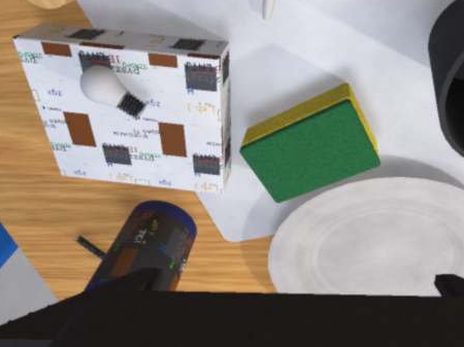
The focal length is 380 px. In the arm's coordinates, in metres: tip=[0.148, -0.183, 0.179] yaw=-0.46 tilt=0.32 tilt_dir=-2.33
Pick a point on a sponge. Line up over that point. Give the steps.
Sponge: pixel (311, 145)
Where the gripper would land: (313, 82)
Offset right in the image ≈ 0.003 m
Offset up in the image ≈ -0.033 m
Image right, in the arm's axes = (cos(yaw), sin(yaw)) = (cos(-0.46), sin(-0.46)) = (0.896, -0.444)
Image up, in the arm's axes = (-sin(yaw), cos(yaw)) = (0.444, 0.896)
Move = offset right × image right + offset up × image up = 0.003 × (0.896, -0.444) + (-0.033) × (0.444, 0.896) = (-0.012, -0.031) m
New position = tip + move = (0.148, -0.183) + (-0.012, -0.031) = (0.136, -0.214) m
Length of the move = √((-0.012)² + (-0.031)²) = 0.033 m
Lined up before the move (within 0.02 m)? 0.033 ≥ 0.02, so no
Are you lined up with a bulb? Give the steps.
Bulb: pixel (109, 91)
Where the gripper would land: (313, 82)
Offset right in the image ≈ -0.124 m
Offset up in the image ≈ 0.007 m (as if seen from straight overhead; perspective puts the point's pixel below the landing spot)
Image right, in the arm's axes = (cos(yaw), sin(yaw)) = (cos(-0.46), sin(-0.46)) = (0.896, -0.444)
Image up, in the arm's axes = (-sin(yaw), cos(yaw)) = (0.444, 0.896)
Move = offset right × image right + offset up × image up = -0.124 × (0.896, -0.444) + 0.007 × (0.444, 0.896) = (-0.108, 0.061) m
New position = tip + move = (0.148, -0.183) + (-0.108, 0.061) = (0.040, -0.122) m
Length of the move = √((-0.108)² + 0.061²) = 0.124 m
Lined up (within 0.02 m)? 0.124 ≥ 0.02, so no
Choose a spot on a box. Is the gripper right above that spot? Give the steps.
Box: pixel (155, 75)
Where the gripper would land: (313, 82)
Offset right in the image ≈ -0.101 m
Offset up in the image ≈ 0.011 m
Image right, in the arm's axes = (cos(yaw), sin(yaw)) = (cos(-0.46), sin(-0.46)) = (0.896, -0.444)
Image up, in the arm's axes = (-sin(yaw), cos(yaw)) = (0.444, 0.896)
Move = offset right × image right + offset up × image up = -0.101 × (0.896, -0.444) + 0.011 × (0.444, 0.896) = (-0.086, 0.055) m
New position = tip + move = (0.148, -0.183) + (-0.086, 0.055) = (0.062, -0.128) m
Length of the move = √((-0.086)² + 0.055²) = 0.102 m
Lined up (within 0.02 m)? 0.102 ≥ 0.02, so no
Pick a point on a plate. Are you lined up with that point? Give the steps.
Plate: pixel (390, 240)
Where the gripper would land: (313, 82)
Offset right in the image ≈ 0.084 m
Offset up in the image ≈ -0.147 m
Image right, in the arm's axes = (cos(yaw), sin(yaw)) = (cos(-0.46), sin(-0.46)) = (0.896, -0.444)
Image up, in the arm's axes = (-sin(yaw), cos(yaw)) = (0.444, 0.896)
Move = offset right × image right + offset up × image up = 0.084 × (0.896, -0.444) + (-0.147) × (0.444, 0.896) = (0.010, -0.169) m
New position = tip + move = (0.148, -0.183) + (0.010, -0.169) = (0.158, -0.352) m
Length of the move = √(0.010² + (-0.169)²) = 0.169 m
Lined up (within 0.02 m)? 0.169 ≥ 0.02, so no
